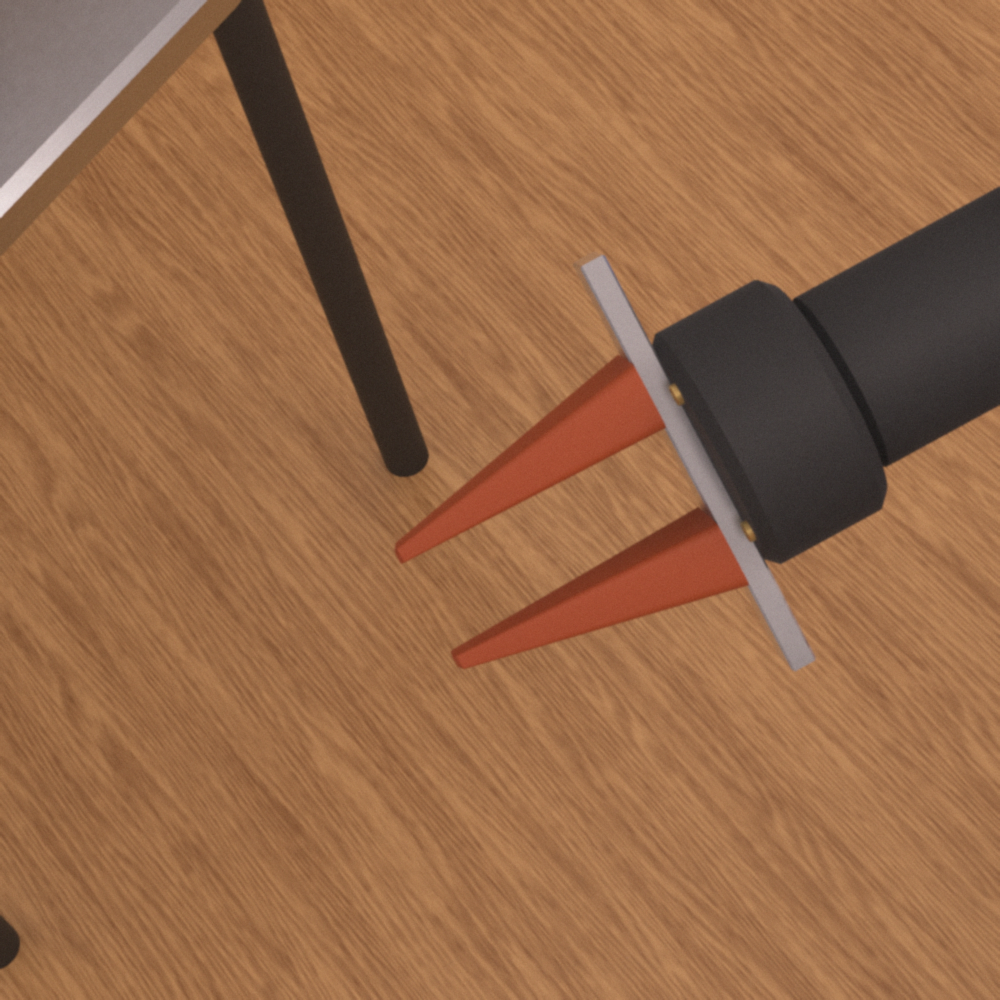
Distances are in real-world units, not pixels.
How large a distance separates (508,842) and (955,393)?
873 millimetres

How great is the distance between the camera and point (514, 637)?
536 mm

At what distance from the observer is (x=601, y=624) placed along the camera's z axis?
534mm

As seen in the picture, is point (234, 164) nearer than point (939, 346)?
No

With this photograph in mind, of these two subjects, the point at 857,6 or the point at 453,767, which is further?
the point at 857,6

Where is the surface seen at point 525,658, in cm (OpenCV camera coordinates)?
(1.5, 9.2, 142.2)

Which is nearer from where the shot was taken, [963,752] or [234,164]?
[963,752]

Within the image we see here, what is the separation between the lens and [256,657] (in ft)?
4.76

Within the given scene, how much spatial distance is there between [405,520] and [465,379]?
4.12 inches

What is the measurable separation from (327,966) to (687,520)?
85.0 cm

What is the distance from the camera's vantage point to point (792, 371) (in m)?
0.51

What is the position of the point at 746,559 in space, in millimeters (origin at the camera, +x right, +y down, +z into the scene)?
(54, 13, 536)

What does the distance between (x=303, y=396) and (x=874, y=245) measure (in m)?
0.37

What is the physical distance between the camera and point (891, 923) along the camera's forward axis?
4.282 feet

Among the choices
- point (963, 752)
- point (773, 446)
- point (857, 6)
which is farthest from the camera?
point (857, 6)

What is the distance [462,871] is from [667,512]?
0.824ft

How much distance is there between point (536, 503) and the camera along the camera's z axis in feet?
4.83

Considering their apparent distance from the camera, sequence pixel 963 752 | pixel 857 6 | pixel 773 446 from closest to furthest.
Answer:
pixel 773 446, pixel 963 752, pixel 857 6

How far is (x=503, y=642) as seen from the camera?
53.6cm

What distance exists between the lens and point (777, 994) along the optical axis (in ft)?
4.25

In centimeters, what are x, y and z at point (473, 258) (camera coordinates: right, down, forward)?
(-1.7, -15.5, 157.4)

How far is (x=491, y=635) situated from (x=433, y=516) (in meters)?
0.03

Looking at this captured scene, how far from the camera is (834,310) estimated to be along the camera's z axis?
52.5cm
